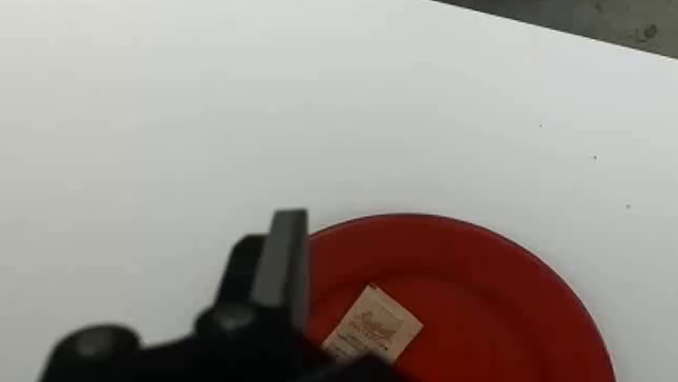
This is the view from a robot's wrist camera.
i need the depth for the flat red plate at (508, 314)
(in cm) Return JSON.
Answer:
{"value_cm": 48.0}
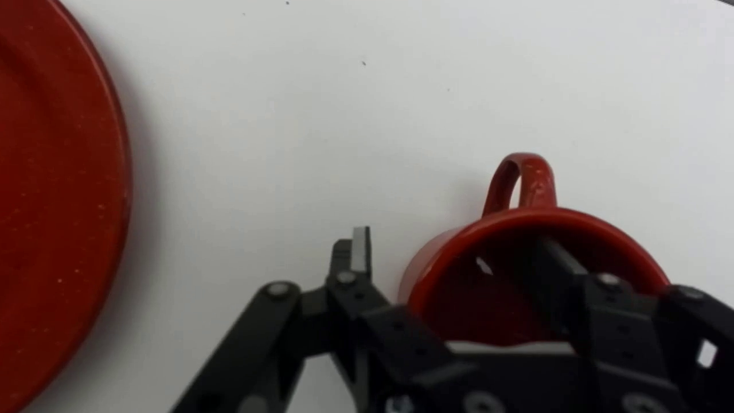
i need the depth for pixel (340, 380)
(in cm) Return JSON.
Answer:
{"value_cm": 21.5}
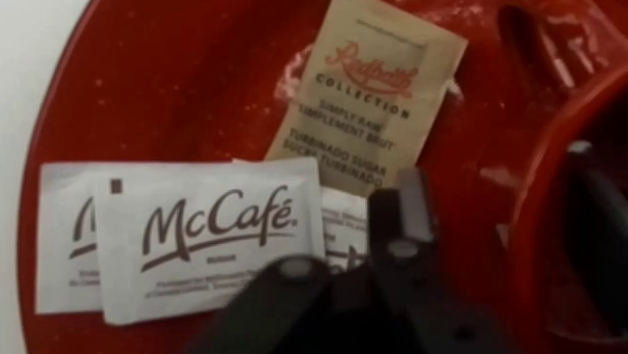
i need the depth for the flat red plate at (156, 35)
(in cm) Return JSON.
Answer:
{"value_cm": 20.3}
